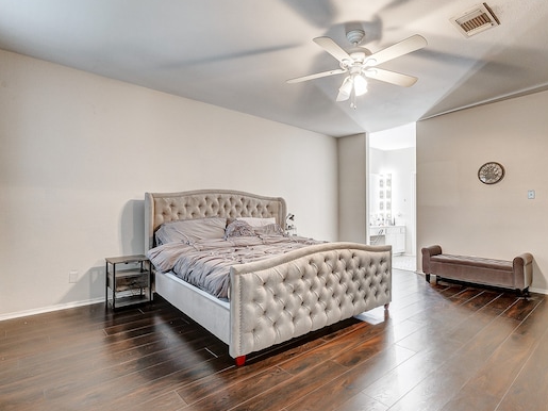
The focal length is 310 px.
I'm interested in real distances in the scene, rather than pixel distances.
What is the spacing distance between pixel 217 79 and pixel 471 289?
439 centimetres

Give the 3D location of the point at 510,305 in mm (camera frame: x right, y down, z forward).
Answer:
(2805, 1182, 3458)

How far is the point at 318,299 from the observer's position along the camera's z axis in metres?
2.64

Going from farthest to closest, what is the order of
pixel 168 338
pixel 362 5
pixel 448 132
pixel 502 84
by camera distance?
pixel 448 132 > pixel 502 84 > pixel 168 338 > pixel 362 5

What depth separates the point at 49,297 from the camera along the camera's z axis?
3.45 metres

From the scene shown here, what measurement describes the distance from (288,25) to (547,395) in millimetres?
3187

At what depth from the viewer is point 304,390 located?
1.91 meters

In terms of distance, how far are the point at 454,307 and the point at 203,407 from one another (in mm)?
2988

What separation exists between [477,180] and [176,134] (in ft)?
14.7

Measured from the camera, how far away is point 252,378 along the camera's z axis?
2.06m

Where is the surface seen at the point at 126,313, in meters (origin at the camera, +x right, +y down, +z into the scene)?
(-1.60, 1.18, 3.39)

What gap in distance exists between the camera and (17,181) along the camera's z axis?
3291 mm

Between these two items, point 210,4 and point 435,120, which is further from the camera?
point 435,120

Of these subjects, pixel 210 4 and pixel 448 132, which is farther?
pixel 448 132

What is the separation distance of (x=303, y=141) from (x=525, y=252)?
400 centimetres

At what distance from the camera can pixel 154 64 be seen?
3402 mm

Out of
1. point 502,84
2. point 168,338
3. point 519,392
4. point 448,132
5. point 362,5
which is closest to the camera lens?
point 519,392

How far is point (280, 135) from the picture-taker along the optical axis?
18.5 feet

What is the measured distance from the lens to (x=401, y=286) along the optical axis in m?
4.32

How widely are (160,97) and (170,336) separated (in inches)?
120

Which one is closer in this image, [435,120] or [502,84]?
[502,84]

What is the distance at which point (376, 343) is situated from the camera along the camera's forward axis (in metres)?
2.54

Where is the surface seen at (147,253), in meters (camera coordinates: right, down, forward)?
(-1.53, 0.59, 3.80)
